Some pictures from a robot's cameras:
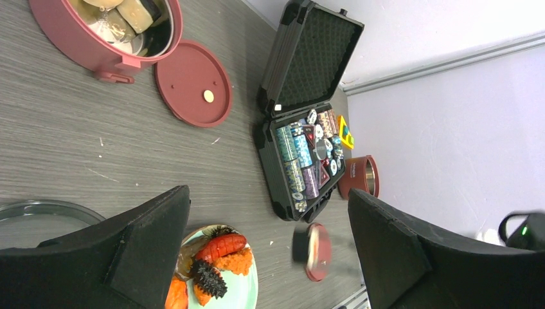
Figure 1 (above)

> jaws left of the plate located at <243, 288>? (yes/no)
no
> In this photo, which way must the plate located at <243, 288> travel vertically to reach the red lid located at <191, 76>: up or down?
up
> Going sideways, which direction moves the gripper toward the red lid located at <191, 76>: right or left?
left
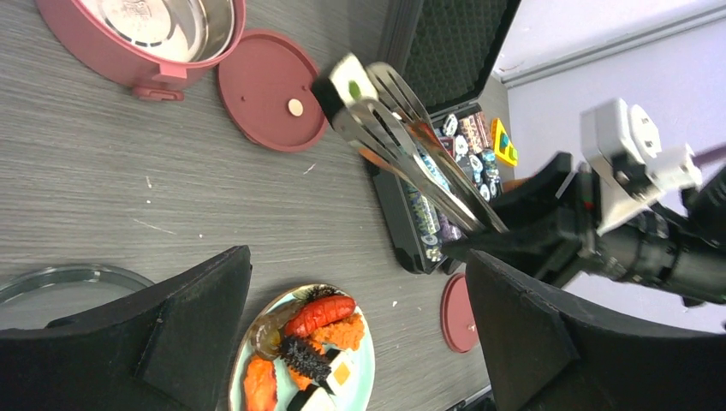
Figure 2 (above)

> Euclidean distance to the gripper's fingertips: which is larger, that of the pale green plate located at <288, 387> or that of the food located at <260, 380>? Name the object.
the pale green plate
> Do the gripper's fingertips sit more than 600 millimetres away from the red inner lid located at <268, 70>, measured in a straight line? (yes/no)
no
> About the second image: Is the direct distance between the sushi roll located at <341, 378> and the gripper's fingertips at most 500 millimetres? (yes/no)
yes
